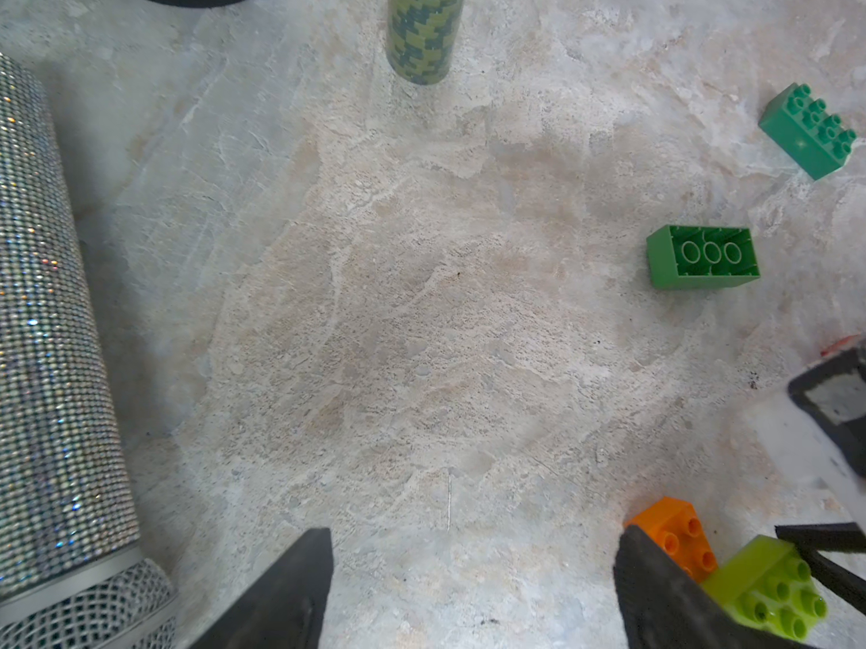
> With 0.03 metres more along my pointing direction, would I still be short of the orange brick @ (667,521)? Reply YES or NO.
YES.
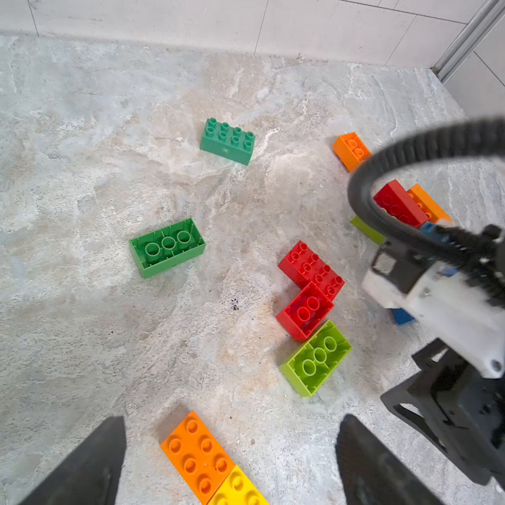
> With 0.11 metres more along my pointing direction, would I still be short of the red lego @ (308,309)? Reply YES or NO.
YES.
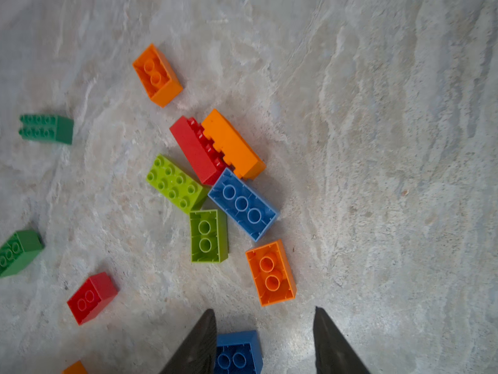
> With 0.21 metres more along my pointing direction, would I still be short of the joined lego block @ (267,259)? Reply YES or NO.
NO.
